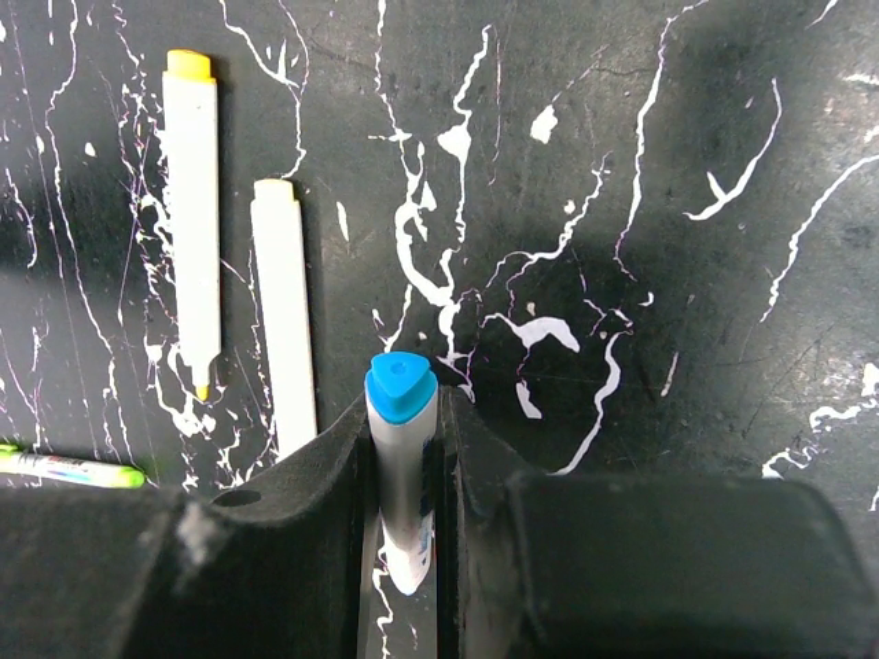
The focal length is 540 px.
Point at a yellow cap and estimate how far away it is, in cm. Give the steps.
Location: (190, 65)
Opposite edges: (168, 65), (209, 65)
Size in the image = 209 - 168 = 41 px
True size ~ 1.0 cm
Depth = focal length * true size / size in the image = 540 * 1.0 / 41 = 13.2 cm
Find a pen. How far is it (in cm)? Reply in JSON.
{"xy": [401, 380], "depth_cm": 10.5}
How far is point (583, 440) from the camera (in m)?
0.139
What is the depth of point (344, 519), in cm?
6.9
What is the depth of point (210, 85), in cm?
14.4
